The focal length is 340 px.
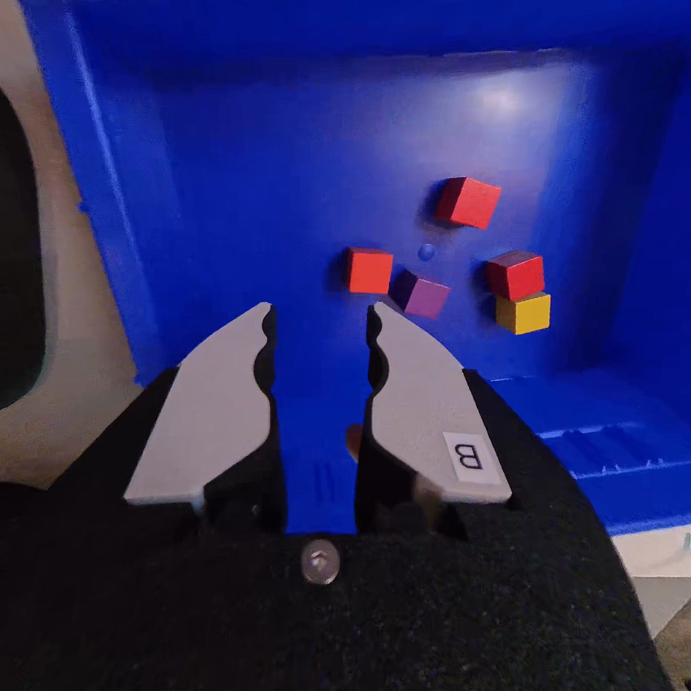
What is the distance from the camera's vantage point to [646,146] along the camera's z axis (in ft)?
0.618

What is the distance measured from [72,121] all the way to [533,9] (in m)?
0.174

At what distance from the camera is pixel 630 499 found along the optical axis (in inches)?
6.49

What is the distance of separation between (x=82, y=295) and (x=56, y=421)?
88 millimetres

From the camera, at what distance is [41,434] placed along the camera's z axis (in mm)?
205

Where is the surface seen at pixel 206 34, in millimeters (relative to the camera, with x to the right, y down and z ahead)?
(-53, -118, 118)

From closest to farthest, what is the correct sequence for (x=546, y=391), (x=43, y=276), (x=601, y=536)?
(x=601, y=536)
(x=43, y=276)
(x=546, y=391)

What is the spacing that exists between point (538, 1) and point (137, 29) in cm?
14.5

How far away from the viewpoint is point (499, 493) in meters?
0.067

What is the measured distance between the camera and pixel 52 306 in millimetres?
174

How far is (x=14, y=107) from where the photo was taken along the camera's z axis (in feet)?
0.446

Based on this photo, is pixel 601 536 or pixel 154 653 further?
pixel 601 536

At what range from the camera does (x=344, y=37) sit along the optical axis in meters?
0.131

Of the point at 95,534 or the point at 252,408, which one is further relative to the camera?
the point at 252,408

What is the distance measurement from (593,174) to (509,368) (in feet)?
0.401

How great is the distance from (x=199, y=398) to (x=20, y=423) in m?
0.207

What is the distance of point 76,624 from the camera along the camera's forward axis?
1.71 inches

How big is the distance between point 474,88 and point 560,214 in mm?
85

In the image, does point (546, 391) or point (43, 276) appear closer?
point (43, 276)

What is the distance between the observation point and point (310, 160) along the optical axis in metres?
0.164

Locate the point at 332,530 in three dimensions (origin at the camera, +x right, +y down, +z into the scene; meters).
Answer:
(-0.007, 0.081, 0.152)

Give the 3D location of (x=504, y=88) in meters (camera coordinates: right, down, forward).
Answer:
(0.077, -0.127, 0.164)

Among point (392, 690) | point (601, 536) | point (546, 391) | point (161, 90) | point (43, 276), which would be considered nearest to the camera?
point (392, 690)
